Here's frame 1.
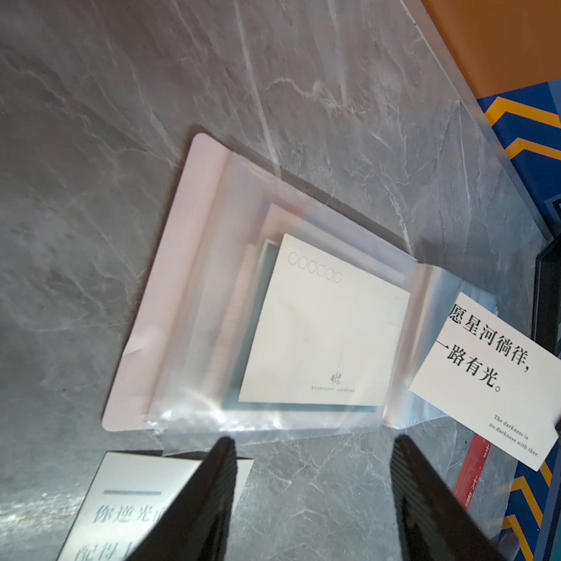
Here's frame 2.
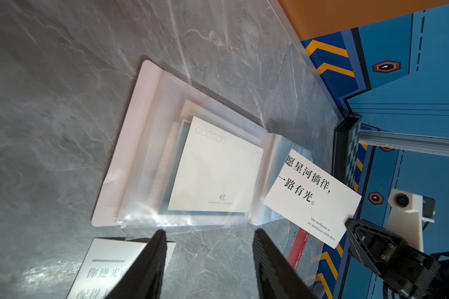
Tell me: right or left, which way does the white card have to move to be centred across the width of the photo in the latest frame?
Left
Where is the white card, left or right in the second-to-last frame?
Right
